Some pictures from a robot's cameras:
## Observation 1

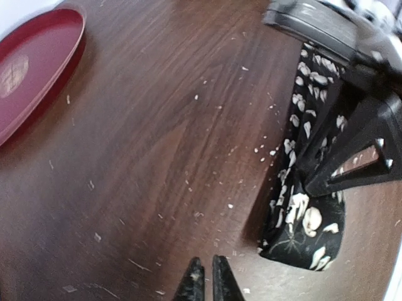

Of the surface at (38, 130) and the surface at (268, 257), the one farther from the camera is the surface at (38, 130).
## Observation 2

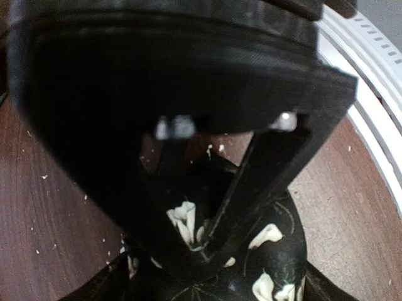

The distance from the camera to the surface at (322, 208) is 5 in.
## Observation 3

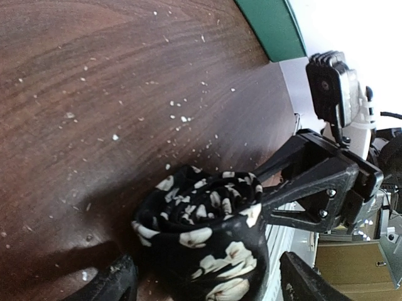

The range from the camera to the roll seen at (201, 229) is 3 in.
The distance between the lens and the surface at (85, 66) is 4 in.
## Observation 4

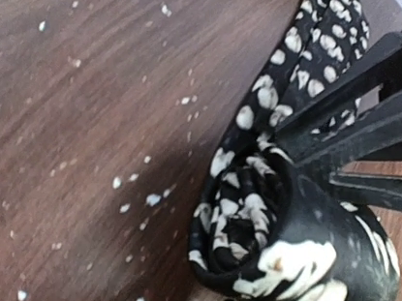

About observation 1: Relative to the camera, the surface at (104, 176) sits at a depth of 7 in.
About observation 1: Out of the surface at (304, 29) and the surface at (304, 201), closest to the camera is the surface at (304, 29).
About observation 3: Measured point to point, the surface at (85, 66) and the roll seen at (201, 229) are 4 in apart.
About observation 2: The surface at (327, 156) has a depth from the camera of 5 in.
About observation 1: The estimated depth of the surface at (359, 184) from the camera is 5 in.
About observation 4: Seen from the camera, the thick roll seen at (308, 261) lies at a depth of 3 in.
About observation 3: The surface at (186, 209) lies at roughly 4 in from the camera.
